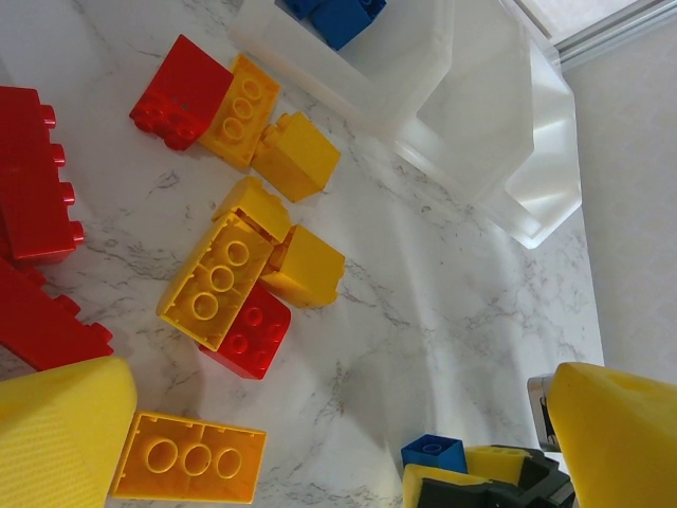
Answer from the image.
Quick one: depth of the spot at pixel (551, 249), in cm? 54.6 centimetres
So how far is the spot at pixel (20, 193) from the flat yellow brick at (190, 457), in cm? 12.7 centimetres
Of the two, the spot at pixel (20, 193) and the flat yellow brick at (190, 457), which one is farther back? The flat yellow brick at (190, 457)
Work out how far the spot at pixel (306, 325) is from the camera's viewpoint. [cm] 25.9 centimetres
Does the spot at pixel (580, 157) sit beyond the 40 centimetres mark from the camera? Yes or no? Yes
